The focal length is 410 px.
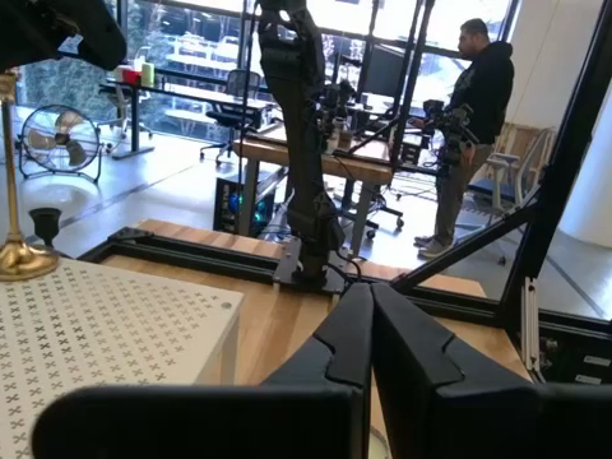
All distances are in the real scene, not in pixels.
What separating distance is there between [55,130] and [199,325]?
4.483 metres

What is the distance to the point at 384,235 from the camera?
3.549m

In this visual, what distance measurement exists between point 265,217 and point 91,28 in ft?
8.416

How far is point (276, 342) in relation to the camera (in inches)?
24.27

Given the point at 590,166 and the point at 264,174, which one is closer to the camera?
the point at 264,174

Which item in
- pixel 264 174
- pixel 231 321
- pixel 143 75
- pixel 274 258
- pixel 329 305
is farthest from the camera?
pixel 143 75

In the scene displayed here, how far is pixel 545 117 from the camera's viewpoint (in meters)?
3.888

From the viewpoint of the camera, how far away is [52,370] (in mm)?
299

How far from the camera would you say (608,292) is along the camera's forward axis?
10.129 ft

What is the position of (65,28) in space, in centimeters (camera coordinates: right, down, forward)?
(-17.0, -14.2, 30.3)

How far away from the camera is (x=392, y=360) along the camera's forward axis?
0.258ft

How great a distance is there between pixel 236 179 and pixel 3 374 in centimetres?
257.4

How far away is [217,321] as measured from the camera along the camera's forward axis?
37.3cm

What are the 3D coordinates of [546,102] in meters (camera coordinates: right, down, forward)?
(2.339, -1.236, 3.854)

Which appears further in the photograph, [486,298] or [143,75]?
[143,75]

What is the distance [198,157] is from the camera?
5.074m

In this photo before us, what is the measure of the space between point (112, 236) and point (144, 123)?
15.521 ft

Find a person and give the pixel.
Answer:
(474, 116)
